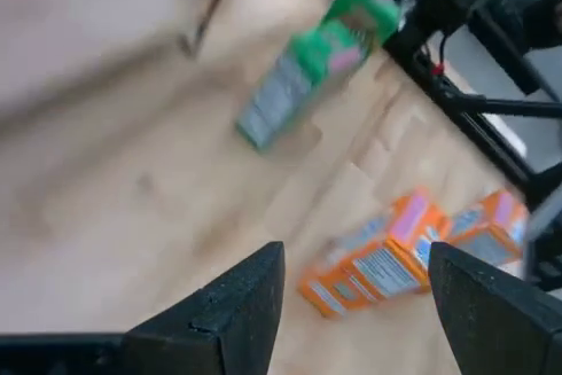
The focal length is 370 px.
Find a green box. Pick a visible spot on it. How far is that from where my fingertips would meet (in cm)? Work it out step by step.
Where the fingertips would meet: at (358, 257), depth: about 11.0 cm
Green box: at (322, 56), depth: about 29.2 cm
Ahead = object depth - fingertip depth = 29.2 - 11.0 = 18.2 cm
Right of the fingertips: about -1.1 cm
Down from the fingertips: about -12.6 cm
Total distance = sqrt(ahead^2 + right^2 + down^2) = sqrt(18.2^2 + (-1.1)^2 + (-12.6)^2) = 22.2 cm
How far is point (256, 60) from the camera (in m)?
0.434
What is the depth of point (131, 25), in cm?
29.6
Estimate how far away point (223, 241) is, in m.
0.308
